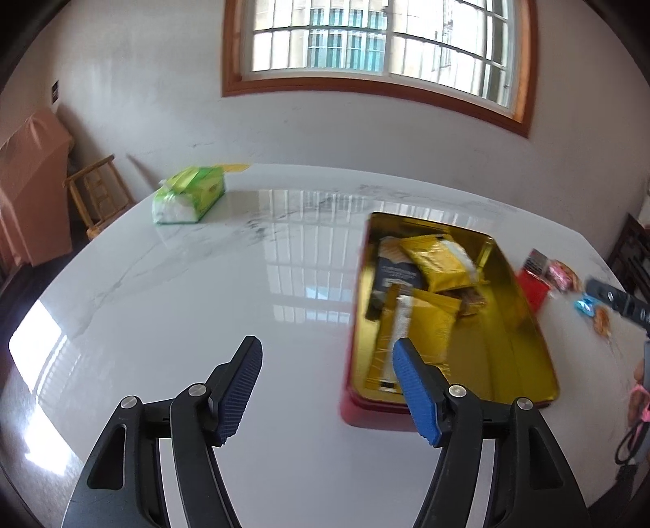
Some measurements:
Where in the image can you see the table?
column 203, row 292
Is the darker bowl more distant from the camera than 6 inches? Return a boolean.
I'd need a view that shows the darker bowl, and this one doesn't.
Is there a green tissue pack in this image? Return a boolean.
true
